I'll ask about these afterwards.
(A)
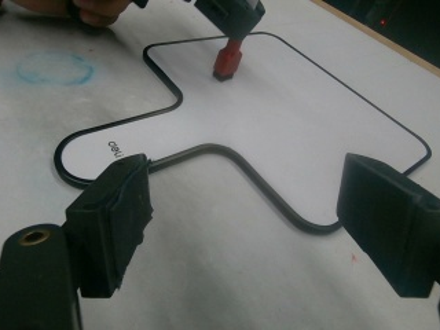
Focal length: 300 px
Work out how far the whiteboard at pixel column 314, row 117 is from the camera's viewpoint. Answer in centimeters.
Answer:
23.3
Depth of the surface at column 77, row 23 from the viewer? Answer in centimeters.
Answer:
25.8
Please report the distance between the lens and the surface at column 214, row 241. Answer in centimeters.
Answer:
14.5
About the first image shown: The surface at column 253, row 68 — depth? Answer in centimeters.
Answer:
26.5
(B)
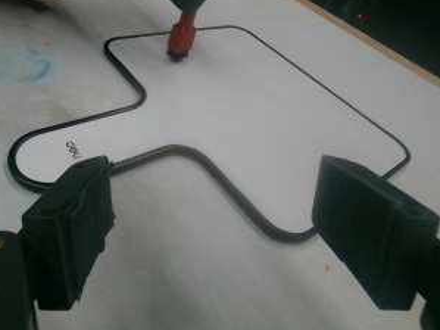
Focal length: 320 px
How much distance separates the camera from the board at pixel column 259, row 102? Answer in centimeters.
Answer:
24.4
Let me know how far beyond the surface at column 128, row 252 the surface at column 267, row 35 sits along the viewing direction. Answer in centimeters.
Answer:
21.0
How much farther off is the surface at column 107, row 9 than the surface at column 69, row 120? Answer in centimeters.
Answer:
10.7
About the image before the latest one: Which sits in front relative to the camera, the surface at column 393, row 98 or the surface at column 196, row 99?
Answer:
surface at column 196, row 99
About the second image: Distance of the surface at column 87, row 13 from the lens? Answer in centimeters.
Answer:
26.9
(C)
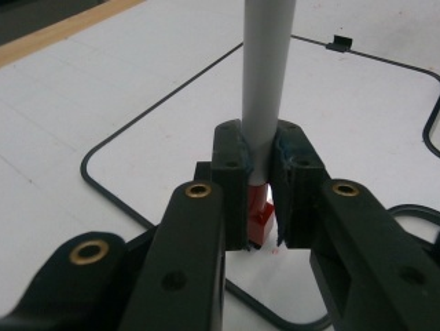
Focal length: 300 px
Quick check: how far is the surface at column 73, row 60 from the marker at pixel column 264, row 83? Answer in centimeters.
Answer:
25.3
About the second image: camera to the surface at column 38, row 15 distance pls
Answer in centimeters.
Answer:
24.6
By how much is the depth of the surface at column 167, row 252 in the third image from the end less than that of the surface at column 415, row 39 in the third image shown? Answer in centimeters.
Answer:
11.1
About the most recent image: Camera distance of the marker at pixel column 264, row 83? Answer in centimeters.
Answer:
8.5
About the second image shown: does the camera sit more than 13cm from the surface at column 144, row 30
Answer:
yep
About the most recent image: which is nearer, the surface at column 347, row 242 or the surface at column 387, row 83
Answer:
surface at column 347, row 242
